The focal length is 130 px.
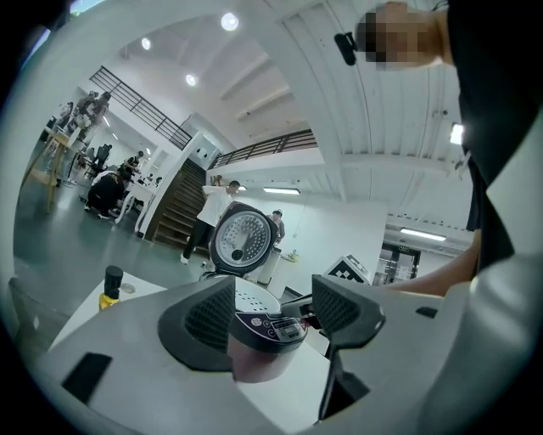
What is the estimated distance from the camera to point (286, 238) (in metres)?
3.306

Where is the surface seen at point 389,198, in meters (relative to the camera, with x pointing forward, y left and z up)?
(2.194, -2.436, 0.369)

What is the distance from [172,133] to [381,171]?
25.135 ft

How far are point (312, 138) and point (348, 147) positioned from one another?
122.9 centimetres

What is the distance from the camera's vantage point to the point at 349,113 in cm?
121.7

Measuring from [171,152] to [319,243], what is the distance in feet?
21.083

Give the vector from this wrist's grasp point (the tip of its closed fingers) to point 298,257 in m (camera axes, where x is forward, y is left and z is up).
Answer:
(2.039, -0.395, -0.667)

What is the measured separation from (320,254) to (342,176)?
1688 mm

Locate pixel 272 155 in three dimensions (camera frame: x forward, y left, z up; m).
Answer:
(2.896, 0.055, 1.453)

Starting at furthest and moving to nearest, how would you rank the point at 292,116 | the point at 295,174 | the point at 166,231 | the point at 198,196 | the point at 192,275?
1. the point at 292,116
2. the point at 198,196
3. the point at 295,174
4. the point at 166,231
5. the point at 192,275

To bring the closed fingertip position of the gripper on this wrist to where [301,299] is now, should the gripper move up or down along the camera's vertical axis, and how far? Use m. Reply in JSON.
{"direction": "down", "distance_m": 0.138}

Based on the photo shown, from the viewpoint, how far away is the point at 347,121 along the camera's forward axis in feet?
4.375

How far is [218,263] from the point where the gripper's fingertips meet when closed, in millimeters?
410

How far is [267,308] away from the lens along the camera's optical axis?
389 mm

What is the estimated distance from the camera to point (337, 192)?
2.964 metres

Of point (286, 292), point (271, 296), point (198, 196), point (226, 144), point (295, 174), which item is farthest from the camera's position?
point (226, 144)

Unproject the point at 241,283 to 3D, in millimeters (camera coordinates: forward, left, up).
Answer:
(455, 131, -263)

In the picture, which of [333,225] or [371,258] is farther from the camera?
[333,225]

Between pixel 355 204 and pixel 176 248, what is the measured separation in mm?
3870

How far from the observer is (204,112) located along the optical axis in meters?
4.861

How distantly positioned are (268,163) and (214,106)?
5.742 metres

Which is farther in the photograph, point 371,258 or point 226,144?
point 226,144

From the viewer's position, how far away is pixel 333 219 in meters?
2.832

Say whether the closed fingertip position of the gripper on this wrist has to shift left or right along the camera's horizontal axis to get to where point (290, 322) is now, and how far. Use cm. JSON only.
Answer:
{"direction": "right", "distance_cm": 2.7}

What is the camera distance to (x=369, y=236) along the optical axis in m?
2.271

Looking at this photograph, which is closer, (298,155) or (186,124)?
(298,155)

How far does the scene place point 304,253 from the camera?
9.475 ft
